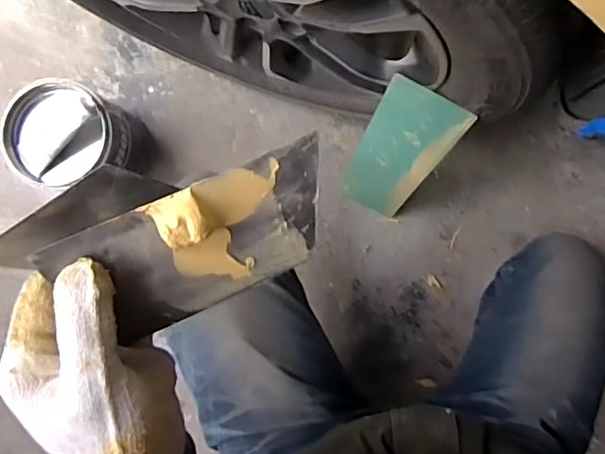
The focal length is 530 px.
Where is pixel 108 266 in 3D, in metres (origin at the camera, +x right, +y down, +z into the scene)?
(-0.092, 0.019, 0.258)

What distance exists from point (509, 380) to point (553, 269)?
0.187 m

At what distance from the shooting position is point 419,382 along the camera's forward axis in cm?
85.3

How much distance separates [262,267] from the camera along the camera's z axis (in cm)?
28.9

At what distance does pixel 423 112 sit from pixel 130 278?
0.427 meters

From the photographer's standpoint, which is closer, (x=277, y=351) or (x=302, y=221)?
(x=302, y=221)

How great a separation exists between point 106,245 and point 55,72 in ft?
2.491

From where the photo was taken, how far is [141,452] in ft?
0.855

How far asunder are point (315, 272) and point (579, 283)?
0.383 metres

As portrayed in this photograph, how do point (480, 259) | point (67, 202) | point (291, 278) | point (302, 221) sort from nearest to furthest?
1. point (67, 202)
2. point (302, 221)
3. point (291, 278)
4. point (480, 259)

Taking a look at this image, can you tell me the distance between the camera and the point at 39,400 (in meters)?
0.253

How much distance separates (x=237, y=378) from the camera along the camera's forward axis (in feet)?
1.765

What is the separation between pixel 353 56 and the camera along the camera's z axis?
570 mm

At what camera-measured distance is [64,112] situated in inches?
30.60

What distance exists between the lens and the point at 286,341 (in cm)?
56.9

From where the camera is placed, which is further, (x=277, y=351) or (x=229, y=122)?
(x=229, y=122)

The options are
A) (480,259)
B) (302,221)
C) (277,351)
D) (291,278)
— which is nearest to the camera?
(302,221)

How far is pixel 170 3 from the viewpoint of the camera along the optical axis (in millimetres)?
590

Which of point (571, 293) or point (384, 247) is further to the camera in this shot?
point (384, 247)

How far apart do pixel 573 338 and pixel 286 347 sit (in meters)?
0.346

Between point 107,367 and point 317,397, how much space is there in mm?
339

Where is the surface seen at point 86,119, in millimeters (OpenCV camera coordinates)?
(-283, -142, 709)

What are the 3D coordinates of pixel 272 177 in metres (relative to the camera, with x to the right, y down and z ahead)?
(-0.015, -0.025, 0.261)
